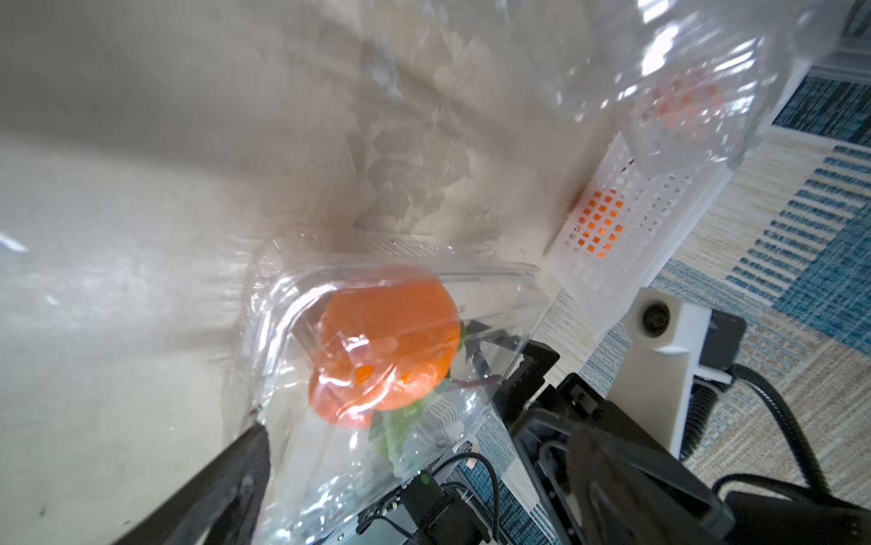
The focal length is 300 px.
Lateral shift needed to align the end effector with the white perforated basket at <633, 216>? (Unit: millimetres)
222 millimetres to the right
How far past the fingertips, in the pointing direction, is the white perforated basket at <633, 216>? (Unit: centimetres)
about 24.3 centimetres
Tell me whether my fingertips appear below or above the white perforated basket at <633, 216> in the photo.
below
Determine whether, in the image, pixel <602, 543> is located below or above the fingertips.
below
